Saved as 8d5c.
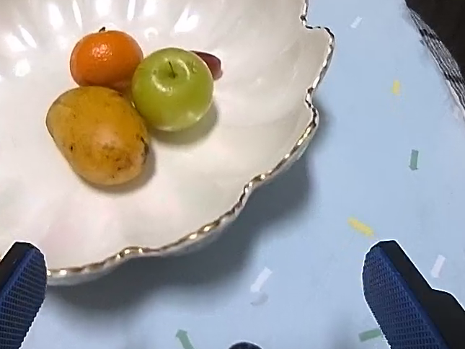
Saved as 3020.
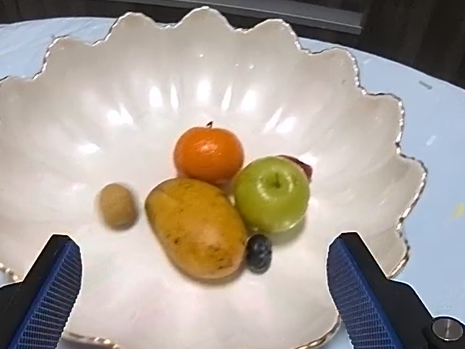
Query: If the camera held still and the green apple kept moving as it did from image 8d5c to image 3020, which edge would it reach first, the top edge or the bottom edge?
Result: the bottom edge
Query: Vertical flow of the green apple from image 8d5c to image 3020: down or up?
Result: down
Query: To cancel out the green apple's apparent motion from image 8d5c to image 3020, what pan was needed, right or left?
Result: right
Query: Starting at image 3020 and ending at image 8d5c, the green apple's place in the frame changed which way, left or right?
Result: left
